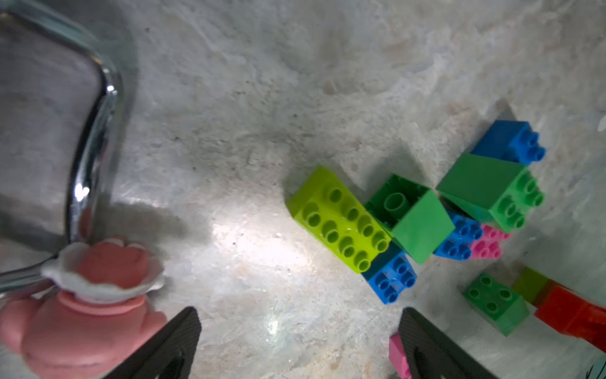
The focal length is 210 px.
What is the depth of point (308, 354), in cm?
18.0
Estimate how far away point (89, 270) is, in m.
0.084
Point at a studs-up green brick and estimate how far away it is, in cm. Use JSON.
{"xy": [323, 206], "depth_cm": 11.5}
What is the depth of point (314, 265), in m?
0.150
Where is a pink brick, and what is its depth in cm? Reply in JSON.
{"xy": [396, 357], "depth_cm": 20.7}
